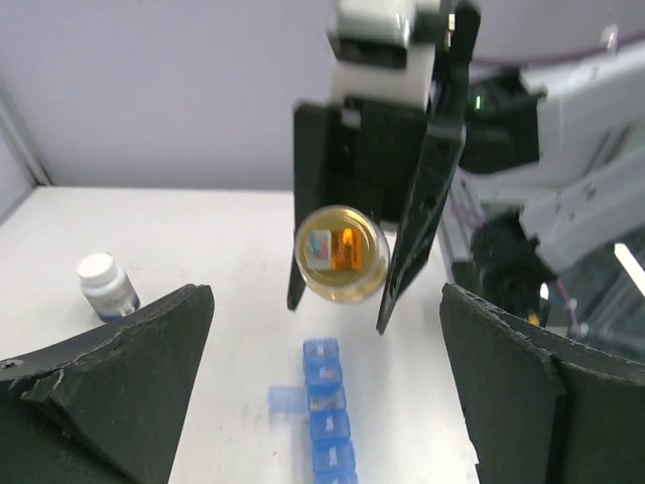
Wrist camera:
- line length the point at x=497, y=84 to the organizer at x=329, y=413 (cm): 33.5
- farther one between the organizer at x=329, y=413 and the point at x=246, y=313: point at x=246, y=313
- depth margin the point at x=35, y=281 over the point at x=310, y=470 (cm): 16.9
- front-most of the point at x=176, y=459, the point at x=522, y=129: point at x=522, y=129
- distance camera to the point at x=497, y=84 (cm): 31.4
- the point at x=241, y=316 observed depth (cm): 50.5
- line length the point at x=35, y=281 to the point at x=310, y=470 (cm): 45.5
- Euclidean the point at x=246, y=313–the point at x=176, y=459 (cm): 18.1
